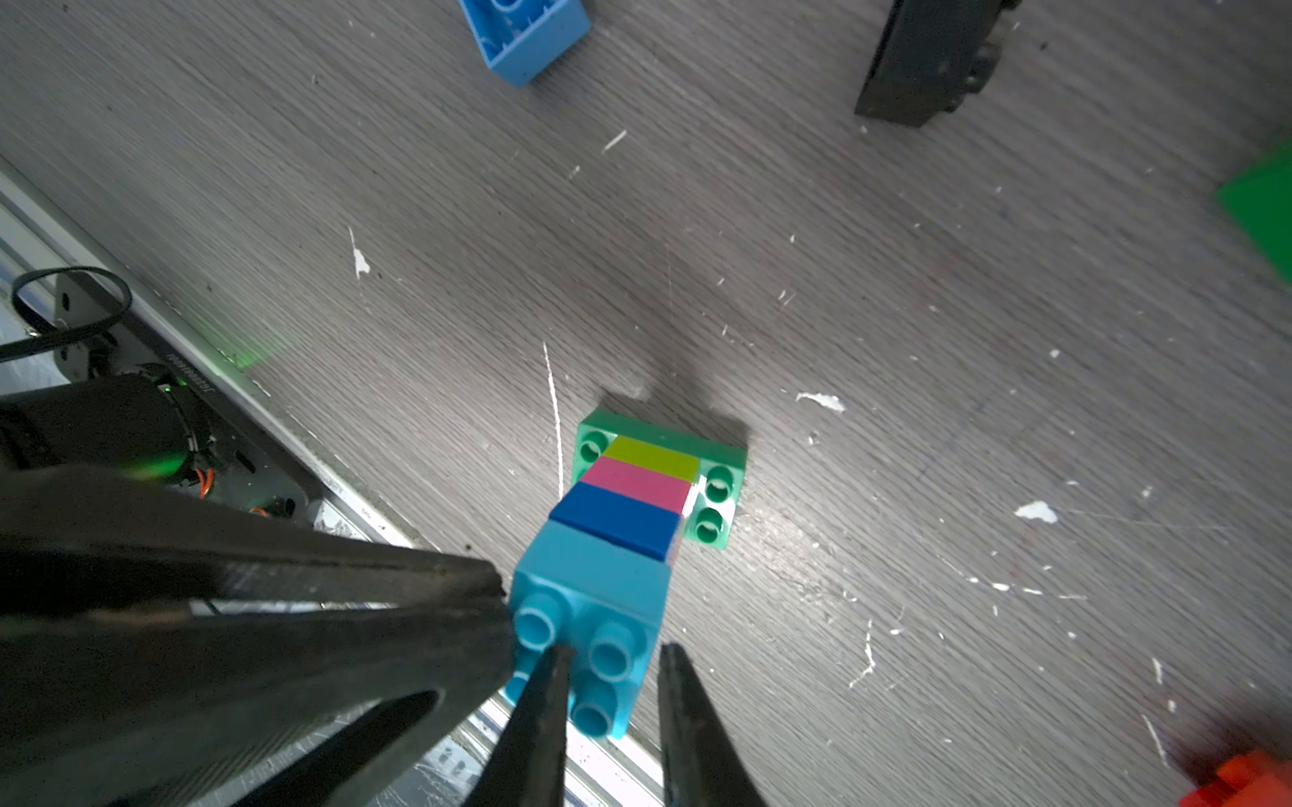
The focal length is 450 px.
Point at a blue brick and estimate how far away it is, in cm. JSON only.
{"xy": [589, 592], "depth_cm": 9.3}
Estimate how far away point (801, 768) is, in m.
0.20
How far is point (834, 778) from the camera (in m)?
0.20
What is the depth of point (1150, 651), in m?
0.15
